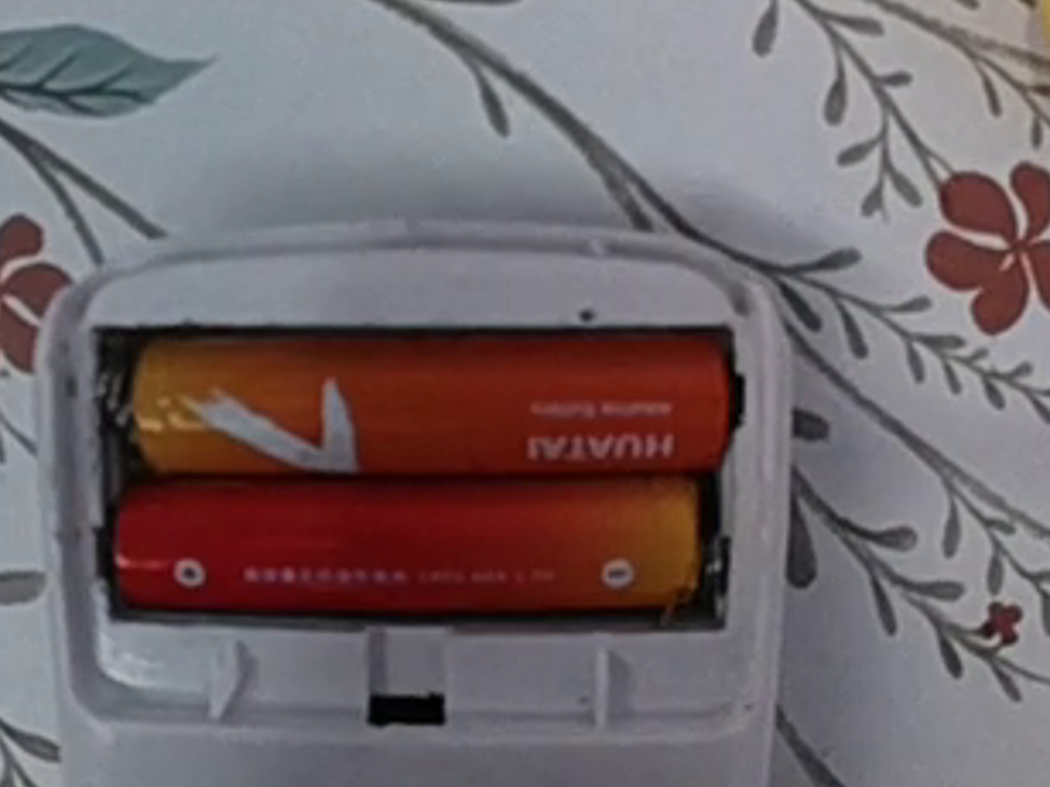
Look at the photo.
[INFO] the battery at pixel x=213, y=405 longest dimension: 4.4cm.
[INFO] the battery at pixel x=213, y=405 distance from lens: 8.1cm.
